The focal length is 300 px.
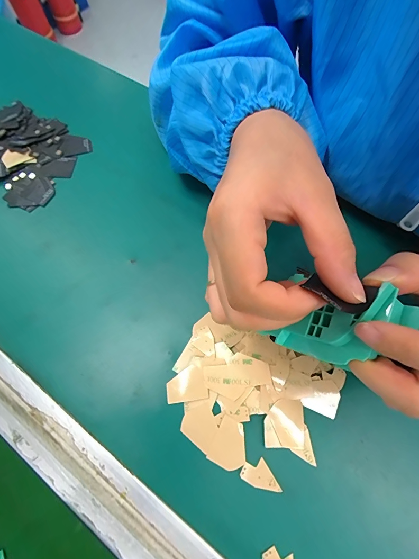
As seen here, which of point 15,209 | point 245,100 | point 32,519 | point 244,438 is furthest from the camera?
point 32,519

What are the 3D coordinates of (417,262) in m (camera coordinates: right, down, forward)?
(0.097, -0.008, 0.139)

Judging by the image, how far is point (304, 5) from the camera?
193 mm

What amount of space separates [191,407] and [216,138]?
0.18 meters

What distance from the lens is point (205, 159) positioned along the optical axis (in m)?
0.21

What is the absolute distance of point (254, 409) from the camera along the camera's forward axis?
20.7 centimetres

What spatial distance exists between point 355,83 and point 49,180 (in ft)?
0.90

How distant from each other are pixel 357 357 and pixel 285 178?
89 millimetres

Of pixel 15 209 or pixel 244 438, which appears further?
pixel 15 209

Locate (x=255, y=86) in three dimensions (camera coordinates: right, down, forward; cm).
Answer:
(2.7, -11.2, 17.4)

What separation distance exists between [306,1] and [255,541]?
1.113 ft

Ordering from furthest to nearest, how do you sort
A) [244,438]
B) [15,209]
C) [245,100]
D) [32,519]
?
1. [32,519]
2. [15,209]
3. [244,438]
4. [245,100]

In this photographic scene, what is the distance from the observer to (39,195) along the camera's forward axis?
0.950ft

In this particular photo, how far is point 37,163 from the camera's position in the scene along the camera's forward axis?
0.31 meters

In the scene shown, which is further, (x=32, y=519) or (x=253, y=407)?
(x=32, y=519)

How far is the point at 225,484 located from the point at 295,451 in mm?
51

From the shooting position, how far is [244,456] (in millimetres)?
198

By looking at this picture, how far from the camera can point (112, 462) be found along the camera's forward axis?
200 mm

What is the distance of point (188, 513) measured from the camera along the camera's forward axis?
189mm

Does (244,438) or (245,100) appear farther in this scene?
(244,438)

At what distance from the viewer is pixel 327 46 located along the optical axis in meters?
0.19

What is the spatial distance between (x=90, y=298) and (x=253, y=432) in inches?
6.49

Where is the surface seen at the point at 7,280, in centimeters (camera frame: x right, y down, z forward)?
(-17.5, 0.1, 25.9)
